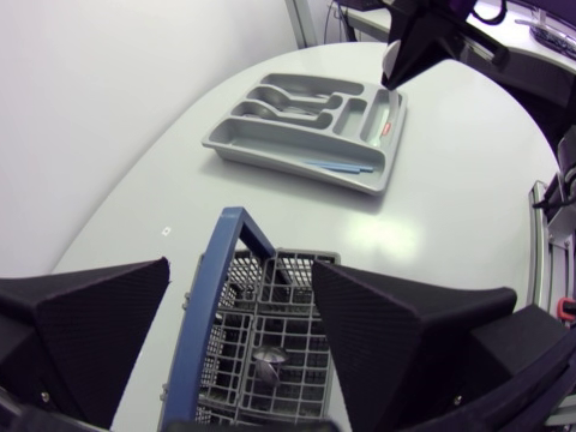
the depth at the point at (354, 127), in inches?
19.9
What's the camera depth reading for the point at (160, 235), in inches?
18.5
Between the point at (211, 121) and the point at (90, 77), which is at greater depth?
point at (211, 121)
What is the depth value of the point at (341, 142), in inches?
17.9
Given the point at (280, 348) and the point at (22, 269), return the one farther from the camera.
point at (22, 269)
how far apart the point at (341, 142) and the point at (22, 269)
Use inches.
30.3
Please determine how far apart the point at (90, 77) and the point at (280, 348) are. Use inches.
26.3
